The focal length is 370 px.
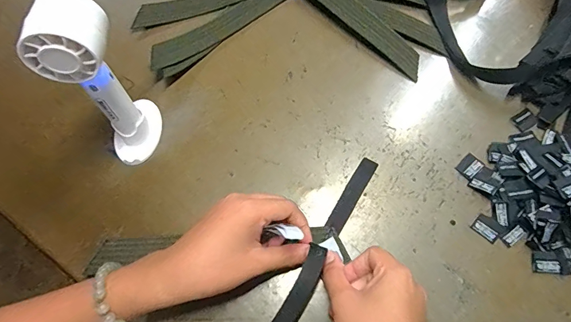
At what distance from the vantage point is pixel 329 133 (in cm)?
38.6

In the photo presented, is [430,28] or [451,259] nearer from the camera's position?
[451,259]

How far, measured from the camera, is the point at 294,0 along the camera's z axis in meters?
0.45

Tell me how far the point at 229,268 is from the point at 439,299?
18.5cm

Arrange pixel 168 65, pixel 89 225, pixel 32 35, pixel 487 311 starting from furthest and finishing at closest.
pixel 168 65 > pixel 89 225 > pixel 487 311 > pixel 32 35

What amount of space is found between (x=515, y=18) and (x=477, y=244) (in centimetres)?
28.5

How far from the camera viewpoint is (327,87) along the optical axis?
40.6cm

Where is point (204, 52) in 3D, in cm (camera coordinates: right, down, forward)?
(-9.4, -12.7, 43.0)

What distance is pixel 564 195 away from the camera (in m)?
0.32

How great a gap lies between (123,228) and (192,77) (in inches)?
6.87

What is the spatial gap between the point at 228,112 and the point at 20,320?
24.2cm

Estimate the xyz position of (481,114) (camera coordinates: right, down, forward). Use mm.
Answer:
(210, -50, 380)

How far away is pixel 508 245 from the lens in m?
0.33

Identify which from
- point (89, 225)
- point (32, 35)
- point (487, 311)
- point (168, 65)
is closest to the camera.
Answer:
point (32, 35)

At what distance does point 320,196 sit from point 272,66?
0.16 metres

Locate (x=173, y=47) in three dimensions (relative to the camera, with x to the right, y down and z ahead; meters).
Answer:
(-0.128, -0.131, 0.427)

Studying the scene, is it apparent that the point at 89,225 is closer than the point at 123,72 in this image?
Yes

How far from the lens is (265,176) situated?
1.227ft

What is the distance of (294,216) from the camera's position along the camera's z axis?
0.32 m

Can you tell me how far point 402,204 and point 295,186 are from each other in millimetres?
105

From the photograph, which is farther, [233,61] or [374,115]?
[233,61]

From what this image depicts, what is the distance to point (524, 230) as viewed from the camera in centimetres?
33.0

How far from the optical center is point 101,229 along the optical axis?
1.216 ft
